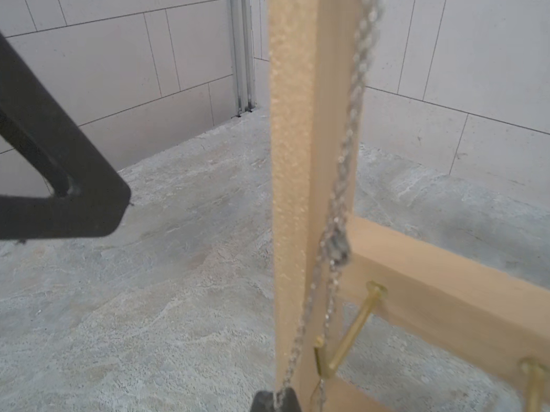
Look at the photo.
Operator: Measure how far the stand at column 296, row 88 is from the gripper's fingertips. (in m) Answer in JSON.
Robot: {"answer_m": 0.076}
